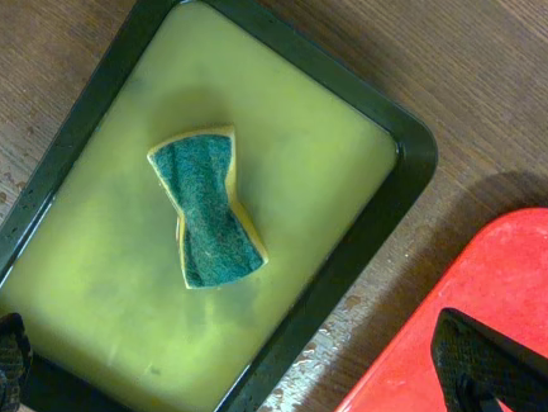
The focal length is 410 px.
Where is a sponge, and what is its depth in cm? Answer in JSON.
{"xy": [223, 252], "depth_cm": 24.6}
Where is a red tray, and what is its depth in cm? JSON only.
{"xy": [541, 280], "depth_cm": 28.2}
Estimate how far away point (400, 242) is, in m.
0.279
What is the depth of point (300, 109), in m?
0.261
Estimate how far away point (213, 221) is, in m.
0.243
